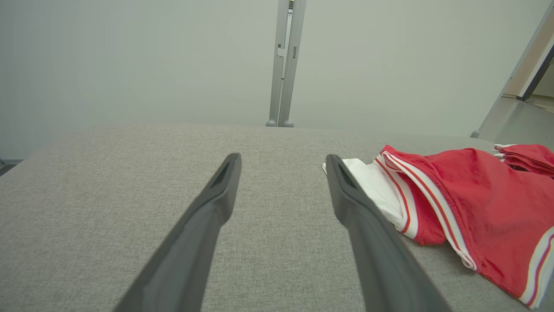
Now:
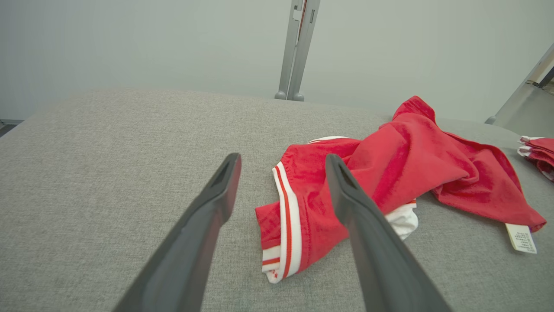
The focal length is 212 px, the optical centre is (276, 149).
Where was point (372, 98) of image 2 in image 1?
[357, 121]
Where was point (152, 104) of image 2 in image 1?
[148, 136]
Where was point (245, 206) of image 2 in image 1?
[231, 222]
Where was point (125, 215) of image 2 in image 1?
[121, 234]
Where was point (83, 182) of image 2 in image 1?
[83, 207]
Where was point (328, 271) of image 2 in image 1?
[309, 276]
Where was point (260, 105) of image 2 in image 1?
[248, 133]
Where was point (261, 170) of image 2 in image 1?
[247, 189]
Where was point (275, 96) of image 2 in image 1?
[266, 124]
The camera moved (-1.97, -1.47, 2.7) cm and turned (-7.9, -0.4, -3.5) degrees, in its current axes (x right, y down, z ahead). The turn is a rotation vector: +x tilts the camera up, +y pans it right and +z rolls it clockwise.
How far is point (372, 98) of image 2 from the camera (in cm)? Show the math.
Match in image 1: (357, 121)
Lens distortion: small
Corrected for the turn = (357, 121) rotated by (7.9, 0.4, 3.5) degrees = (363, 96)
Shift in x = 363 - 372 = -9 px, too small to triangulate
Estimated depth ≈ 81.9 cm
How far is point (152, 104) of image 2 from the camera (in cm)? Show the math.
Match in image 1: (148, 136)
Lens distortion: small
Corrected for the turn = (148, 136) rotated by (7.9, 0.4, 3.5) degrees = (149, 98)
Shift in y = 98 - 104 = -6 px, too small to triangulate
Estimated depth ≈ 35.2 cm
